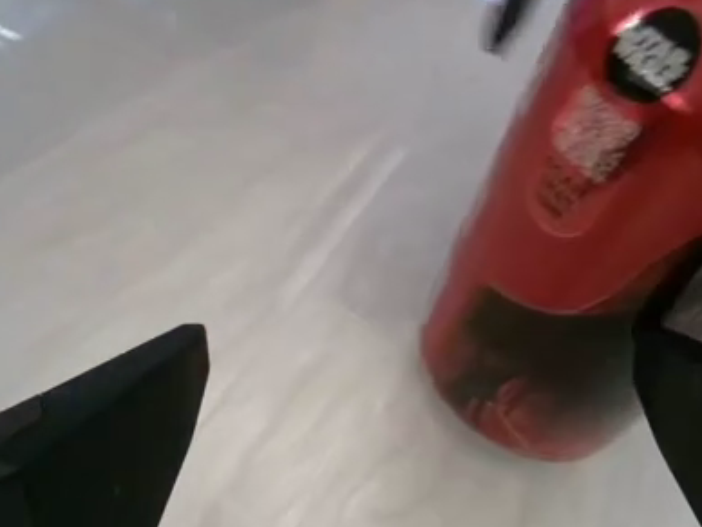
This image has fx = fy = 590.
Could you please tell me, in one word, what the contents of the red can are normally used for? Drinking
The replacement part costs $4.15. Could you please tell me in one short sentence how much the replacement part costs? The replacement part costs $4.15.
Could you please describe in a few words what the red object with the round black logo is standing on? On a whitish surface
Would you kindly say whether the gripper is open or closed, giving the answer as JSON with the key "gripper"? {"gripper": "open"}
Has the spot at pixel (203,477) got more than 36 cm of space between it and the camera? No
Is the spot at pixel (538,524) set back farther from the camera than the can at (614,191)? Yes
